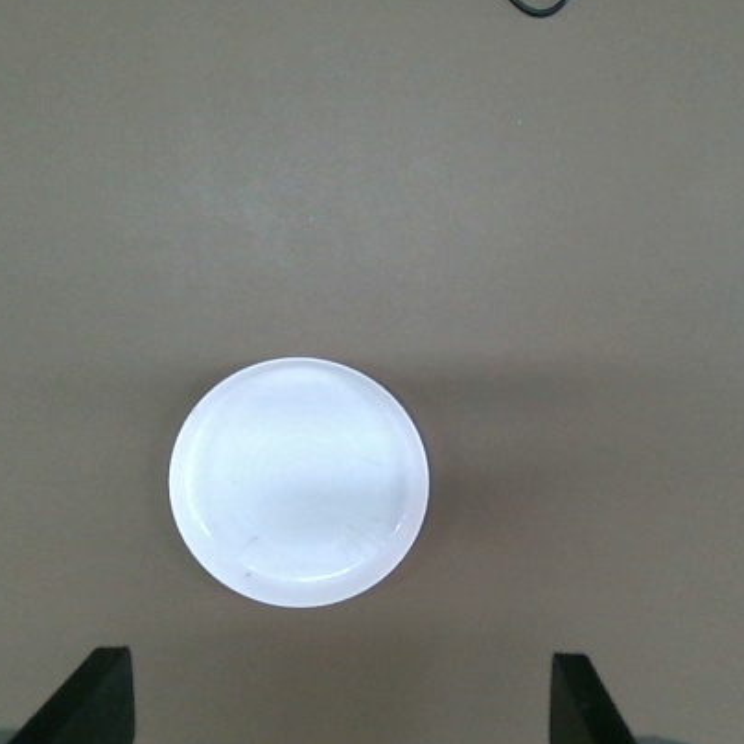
Advance the TCP 6.5 inches along its approach direction: would it remain short of the plate at (299, 466)? (yes/no)
yes
gripper has to go right for the plate at (299, 466)? (yes/no)
no
